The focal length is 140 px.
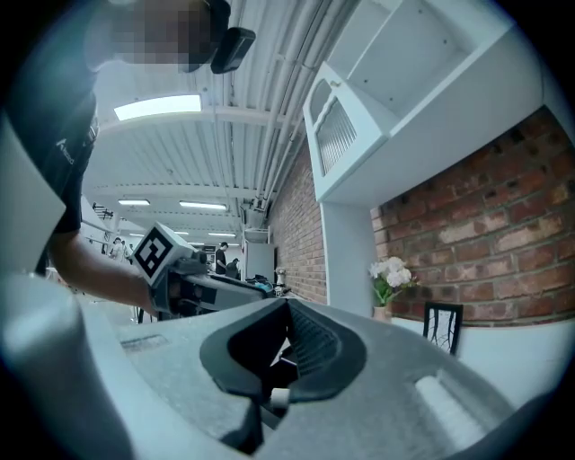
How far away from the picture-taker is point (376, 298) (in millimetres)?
412

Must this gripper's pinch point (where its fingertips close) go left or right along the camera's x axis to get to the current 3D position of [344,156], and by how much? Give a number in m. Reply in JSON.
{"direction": "right", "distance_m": 0.163}

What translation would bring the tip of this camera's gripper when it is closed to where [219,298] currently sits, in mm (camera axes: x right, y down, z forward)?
(-76, 31, 40)

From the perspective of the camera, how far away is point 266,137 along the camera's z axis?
1539 mm

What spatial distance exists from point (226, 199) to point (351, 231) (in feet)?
12.14

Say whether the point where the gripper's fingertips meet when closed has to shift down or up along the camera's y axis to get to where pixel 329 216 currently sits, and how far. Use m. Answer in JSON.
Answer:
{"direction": "up", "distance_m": 0.103}

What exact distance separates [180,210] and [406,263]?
5.15 m

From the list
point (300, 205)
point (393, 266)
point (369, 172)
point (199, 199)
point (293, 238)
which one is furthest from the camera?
point (199, 199)

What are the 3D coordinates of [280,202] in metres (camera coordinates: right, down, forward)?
(-0.139, -0.547, 2.676)

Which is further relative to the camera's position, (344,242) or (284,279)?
(284,279)

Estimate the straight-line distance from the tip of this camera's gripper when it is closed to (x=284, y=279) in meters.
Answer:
2.15

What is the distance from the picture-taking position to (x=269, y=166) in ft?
7.58

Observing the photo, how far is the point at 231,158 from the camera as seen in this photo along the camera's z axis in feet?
7.60

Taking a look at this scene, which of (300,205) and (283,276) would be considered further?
(283,276)

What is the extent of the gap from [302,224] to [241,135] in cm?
174.9

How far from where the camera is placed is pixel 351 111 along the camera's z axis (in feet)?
0.94

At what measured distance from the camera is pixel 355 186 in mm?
387

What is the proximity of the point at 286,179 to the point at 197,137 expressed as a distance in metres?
1.71

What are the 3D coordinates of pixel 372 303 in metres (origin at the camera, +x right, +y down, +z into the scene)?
(0.318, 0.276, 0.426)

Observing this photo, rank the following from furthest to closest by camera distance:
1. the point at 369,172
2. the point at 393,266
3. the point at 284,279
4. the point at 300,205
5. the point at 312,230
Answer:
1. the point at 284,279
2. the point at 300,205
3. the point at 312,230
4. the point at 393,266
5. the point at 369,172

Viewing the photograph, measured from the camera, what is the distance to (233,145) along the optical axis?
2036 millimetres

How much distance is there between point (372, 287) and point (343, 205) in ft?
1.10

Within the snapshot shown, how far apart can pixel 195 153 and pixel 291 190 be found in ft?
6.44

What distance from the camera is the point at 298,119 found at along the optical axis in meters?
1.33

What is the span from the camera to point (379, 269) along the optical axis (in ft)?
1.28

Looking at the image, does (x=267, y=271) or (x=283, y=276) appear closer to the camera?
(x=283, y=276)

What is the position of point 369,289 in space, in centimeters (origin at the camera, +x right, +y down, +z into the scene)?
(30.4, 22.2, 43.7)
